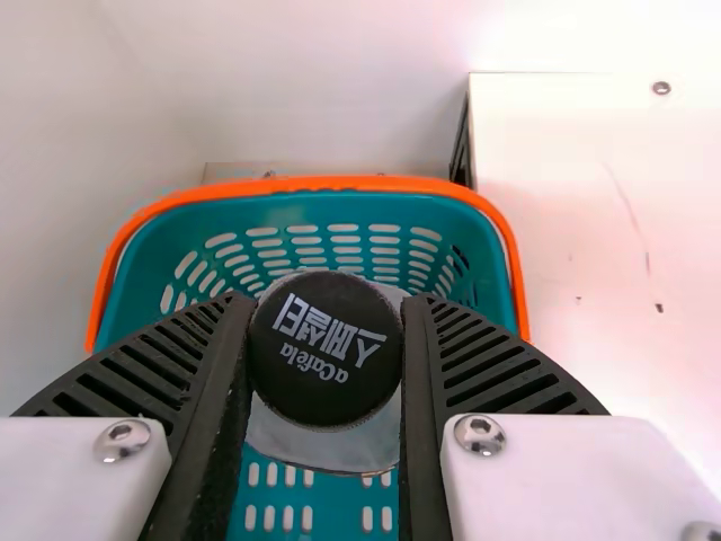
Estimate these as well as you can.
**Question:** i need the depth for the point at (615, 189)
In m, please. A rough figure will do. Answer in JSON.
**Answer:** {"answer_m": 0.36}

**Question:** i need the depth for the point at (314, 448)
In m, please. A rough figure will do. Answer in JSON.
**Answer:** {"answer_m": 0.13}

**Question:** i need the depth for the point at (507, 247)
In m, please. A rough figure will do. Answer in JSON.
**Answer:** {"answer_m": 0.28}

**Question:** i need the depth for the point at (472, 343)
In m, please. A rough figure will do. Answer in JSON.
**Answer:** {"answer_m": 0.10}

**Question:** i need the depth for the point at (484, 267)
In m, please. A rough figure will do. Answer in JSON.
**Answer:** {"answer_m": 0.29}

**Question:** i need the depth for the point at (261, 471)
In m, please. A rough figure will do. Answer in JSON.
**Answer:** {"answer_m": 0.42}

